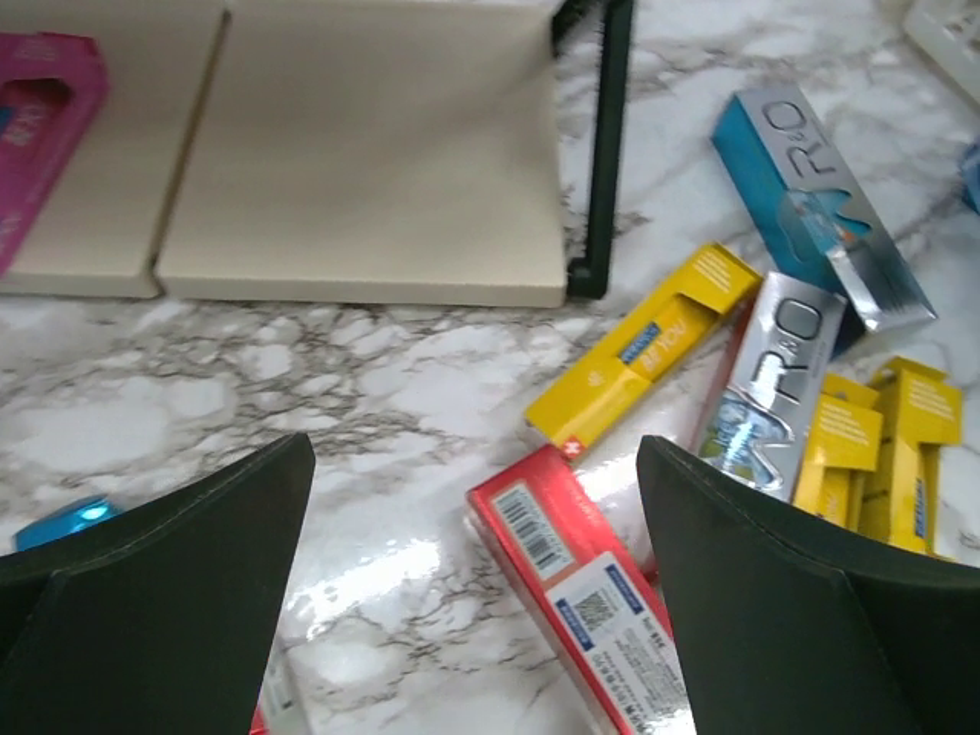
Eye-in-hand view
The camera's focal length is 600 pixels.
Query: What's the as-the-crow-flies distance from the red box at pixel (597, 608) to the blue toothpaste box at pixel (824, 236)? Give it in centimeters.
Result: 25.7 centimeters
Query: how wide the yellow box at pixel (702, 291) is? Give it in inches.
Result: Just about 1.5 inches.
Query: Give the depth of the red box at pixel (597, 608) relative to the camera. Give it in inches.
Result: I'd say 10.4 inches.
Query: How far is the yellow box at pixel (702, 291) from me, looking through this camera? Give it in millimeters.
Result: Depth: 338 millimeters.
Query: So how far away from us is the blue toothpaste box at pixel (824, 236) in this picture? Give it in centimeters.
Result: Looks like 35.5 centimeters.
